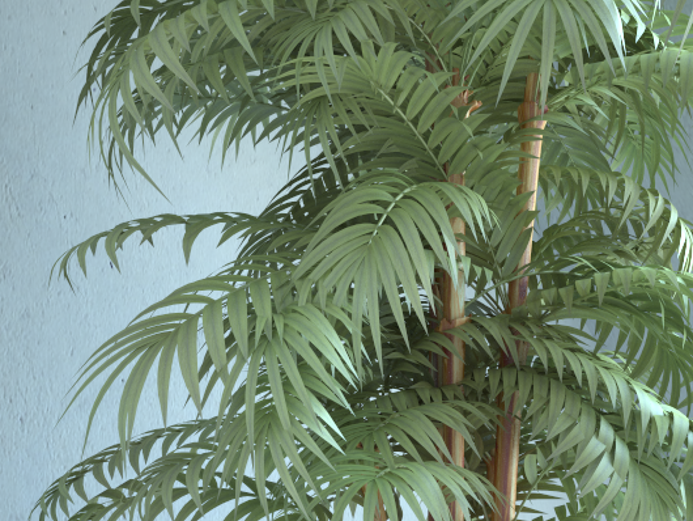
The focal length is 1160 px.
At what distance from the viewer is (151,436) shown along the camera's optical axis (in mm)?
1314

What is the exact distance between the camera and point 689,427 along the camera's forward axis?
3.80ft

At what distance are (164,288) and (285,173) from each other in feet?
1.21

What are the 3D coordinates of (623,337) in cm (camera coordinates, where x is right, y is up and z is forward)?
(34, -9, 142)

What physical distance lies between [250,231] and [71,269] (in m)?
1.10

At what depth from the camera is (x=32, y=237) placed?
2.18 m

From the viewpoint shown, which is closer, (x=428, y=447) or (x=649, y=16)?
(x=428, y=447)

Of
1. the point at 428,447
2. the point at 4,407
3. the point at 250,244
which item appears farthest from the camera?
the point at 4,407

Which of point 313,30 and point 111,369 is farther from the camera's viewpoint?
point 111,369

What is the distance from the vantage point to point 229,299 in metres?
1.06

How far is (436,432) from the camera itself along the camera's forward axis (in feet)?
3.69

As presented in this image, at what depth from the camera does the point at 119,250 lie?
2.26m

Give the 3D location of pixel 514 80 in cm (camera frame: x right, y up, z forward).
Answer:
(21, 22, 147)

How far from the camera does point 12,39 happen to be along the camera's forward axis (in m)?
2.19

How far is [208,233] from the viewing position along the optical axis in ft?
7.74

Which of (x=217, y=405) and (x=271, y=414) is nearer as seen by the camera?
(x=271, y=414)

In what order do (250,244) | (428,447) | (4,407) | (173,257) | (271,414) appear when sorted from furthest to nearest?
(173,257) → (4,407) → (250,244) → (428,447) → (271,414)

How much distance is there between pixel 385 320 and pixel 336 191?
0.21m

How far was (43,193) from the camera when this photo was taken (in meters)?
2.20

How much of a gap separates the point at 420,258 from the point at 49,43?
1376 millimetres

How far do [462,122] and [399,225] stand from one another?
162 millimetres

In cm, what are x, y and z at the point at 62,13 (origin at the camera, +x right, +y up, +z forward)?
(-54, 47, 225)

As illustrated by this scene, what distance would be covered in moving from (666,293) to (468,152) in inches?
12.1
